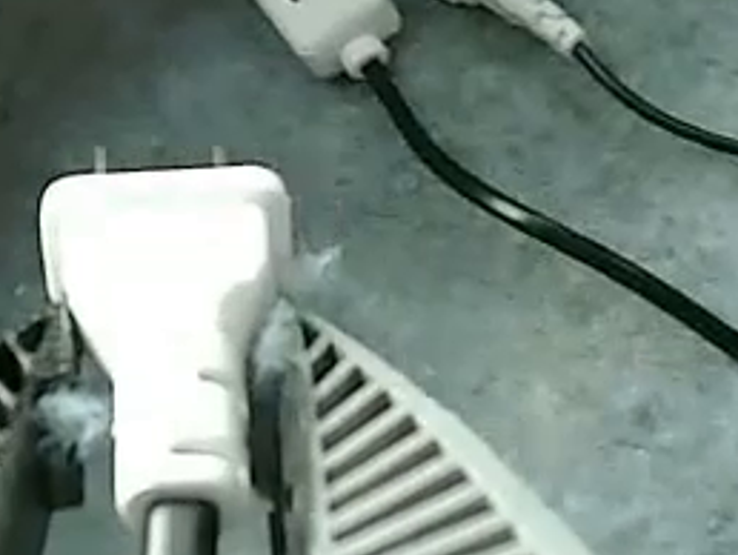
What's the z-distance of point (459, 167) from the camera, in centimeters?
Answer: ~30.4 centimeters
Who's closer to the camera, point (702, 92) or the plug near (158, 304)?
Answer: The plug near (158, 304)
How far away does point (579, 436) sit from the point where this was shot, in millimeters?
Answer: ~298 millimeters
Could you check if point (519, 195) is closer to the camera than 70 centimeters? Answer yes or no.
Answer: Yes
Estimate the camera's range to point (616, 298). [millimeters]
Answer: ~304 millimeters
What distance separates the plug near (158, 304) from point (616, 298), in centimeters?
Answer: ~19.7 centimeters
